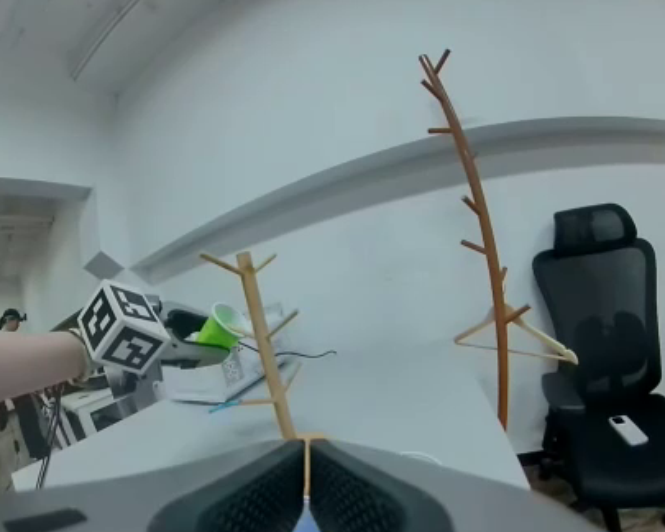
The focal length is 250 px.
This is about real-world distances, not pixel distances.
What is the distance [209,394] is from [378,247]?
2.834 ft

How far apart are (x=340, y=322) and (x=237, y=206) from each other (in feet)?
2.437

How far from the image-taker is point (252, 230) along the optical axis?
1.275 m

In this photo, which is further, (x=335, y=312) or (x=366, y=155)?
(x=335, y=312)

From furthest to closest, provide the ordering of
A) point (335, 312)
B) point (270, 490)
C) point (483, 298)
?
1. point (335, 312)
2. point (483, 298)
3. point (270, 490)

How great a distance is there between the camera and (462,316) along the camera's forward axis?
959mm

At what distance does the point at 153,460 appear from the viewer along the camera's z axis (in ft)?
1.066

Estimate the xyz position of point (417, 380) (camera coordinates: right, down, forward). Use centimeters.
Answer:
(22.0, 27.7, 56.1)

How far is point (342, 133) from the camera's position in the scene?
0.997 m

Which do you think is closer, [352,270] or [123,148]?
[352,270]

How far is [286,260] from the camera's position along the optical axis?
1.206 m

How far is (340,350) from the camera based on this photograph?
1.097 metres

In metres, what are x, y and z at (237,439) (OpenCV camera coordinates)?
(-0.195, 0.354, 0.404)

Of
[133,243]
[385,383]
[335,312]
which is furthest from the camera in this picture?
[133,243]

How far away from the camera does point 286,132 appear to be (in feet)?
3.537

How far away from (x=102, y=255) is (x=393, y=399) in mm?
1907

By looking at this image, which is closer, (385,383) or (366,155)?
(385,383)

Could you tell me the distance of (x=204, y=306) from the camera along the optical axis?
1.367 metres

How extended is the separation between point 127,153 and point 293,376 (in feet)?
6.655

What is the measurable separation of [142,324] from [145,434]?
520mm

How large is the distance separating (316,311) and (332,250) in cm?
29.3

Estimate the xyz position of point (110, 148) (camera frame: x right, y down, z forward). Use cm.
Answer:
(-171.0, -103.9, 149.8)

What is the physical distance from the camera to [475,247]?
74.3cm
